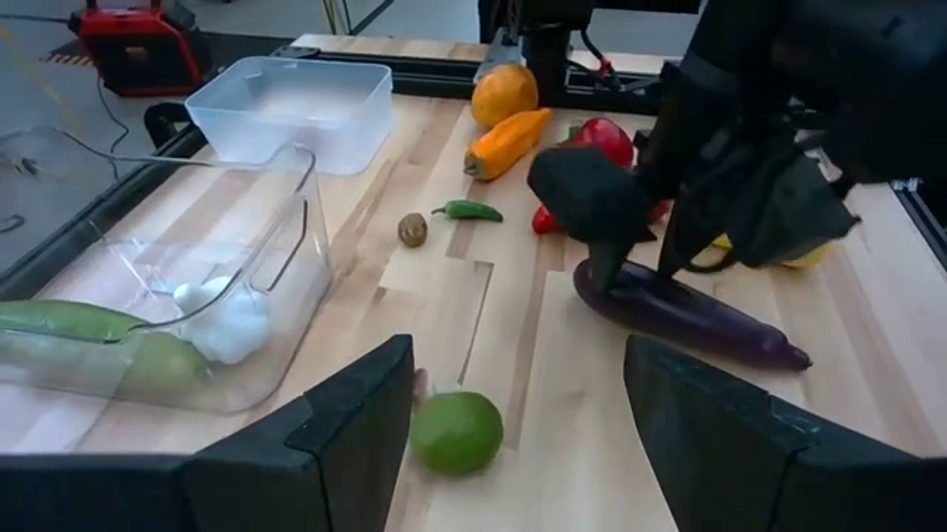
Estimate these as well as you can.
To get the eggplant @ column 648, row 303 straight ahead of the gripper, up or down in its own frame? Down.
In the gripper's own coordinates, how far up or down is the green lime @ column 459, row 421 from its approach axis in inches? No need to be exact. Down by 4 in.
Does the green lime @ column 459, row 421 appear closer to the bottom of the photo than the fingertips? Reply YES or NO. YES.
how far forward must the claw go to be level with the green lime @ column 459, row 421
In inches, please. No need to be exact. 5 in.
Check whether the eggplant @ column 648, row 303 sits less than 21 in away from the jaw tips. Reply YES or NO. YES.
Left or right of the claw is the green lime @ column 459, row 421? Left.
